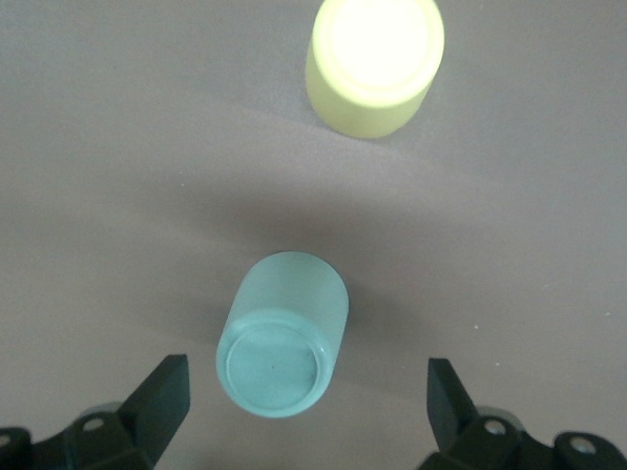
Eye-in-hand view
[INFO] jaw tip to the grey-green cup located at (x=284, y=349) distance: 31 millimetres
